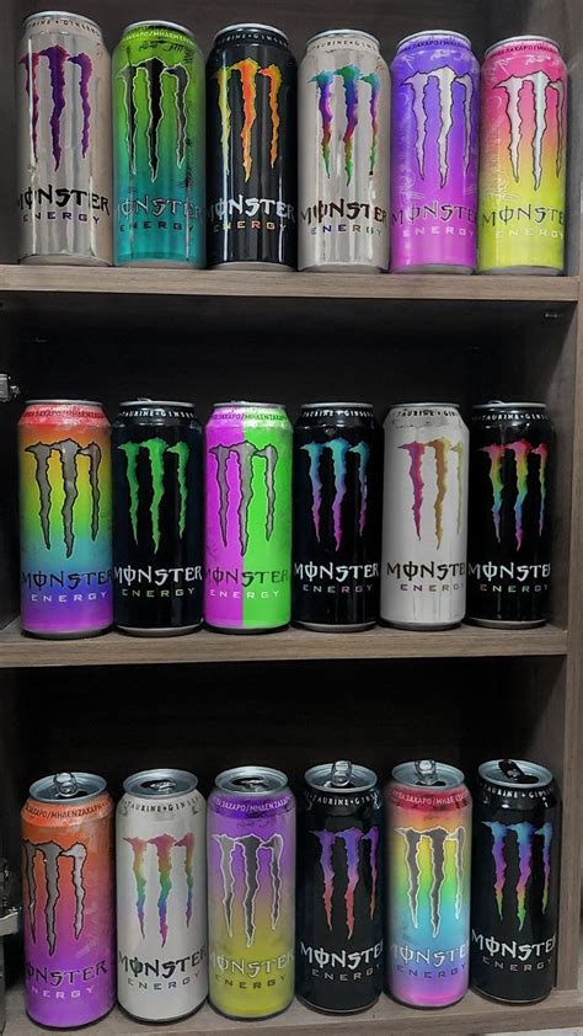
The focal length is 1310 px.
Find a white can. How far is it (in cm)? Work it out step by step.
Position in the image: (160, 895)
Opposite edges: (160, 769), (160, 1020)
Size in the image = 1020 - 769 = 251 px
Physical size ≈ 16.8 cm
Distance = focal length · physical size / size in the image = 1310 · 16.8 / 251 = 87.7 cm
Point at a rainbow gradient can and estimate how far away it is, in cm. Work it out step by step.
Position in the image: (428, 885)
Opposite edges: (428, 759), (428, 1005)
Size in the image = 1005 - 759 = 246 px
Physical size ≈ 16.8 cm
Distance = focal length · physical size / size in the image = 1310 · 16.8 / 246 = 89.5 cm
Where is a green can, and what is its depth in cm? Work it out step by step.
Position in the image: (159, 147)
Opposite edges: (156, 21), (159, 265)
Size in the image = √((159 - 156)² + (265 - 21)²) = 244 px
Physical size ≈ 16.0 cm
Distance = focal length · physical size / size in the image = 1310 · 16.0 / 244 = 85.9 cm
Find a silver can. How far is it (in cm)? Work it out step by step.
Position in the image: (63, 142)
Opposite edges: (60, 11), (65, 262)
Size in the image = √((65 - 60)² + (262 - 11)²) = 251 px
Physical size ≈ 16.4 cm
Distance = focal length · physical size / size in the image = 1310 · 16.4 / 251 = 85.6 cm
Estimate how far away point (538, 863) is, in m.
0.896
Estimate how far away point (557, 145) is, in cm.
88.8
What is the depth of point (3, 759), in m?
0.938
